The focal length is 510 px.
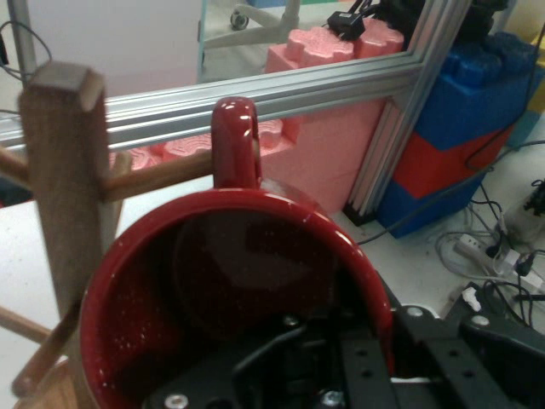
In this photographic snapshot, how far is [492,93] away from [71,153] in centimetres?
117.8

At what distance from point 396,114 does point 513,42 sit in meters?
0.355

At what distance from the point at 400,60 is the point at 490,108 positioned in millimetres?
291

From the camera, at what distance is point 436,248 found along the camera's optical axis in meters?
1.471

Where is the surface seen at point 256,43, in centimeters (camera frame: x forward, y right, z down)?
(228.0, -7.1, -71.1)

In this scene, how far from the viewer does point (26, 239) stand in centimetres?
52.3

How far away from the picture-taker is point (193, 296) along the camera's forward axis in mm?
200

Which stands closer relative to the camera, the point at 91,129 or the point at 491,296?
the point at 91,129

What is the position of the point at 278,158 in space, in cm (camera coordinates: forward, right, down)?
(115.8, 1.2, -10.4)

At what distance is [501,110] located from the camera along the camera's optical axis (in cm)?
126.6

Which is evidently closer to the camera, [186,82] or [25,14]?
[25,14]

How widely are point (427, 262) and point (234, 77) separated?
3.519 feet

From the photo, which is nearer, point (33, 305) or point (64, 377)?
point (64, 377)

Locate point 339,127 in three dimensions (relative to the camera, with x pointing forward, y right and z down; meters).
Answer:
(1.212, 0.156, -0.181)

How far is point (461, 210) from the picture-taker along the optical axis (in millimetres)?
1615

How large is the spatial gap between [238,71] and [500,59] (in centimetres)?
111.4

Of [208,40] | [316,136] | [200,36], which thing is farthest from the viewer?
[208,40]

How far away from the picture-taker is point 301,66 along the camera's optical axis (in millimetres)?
1090

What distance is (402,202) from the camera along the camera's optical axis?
1403mm

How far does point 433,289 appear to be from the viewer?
135.6cm

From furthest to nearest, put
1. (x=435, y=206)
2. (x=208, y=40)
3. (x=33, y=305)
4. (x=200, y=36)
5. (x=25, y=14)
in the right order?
(x=208, y=40), (x=435, y=206), (x=200, y=36), (x=25, y=14), (x=33, y=305)

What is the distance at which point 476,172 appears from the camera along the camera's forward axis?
142.8 cm

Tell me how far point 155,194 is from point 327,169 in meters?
0.774
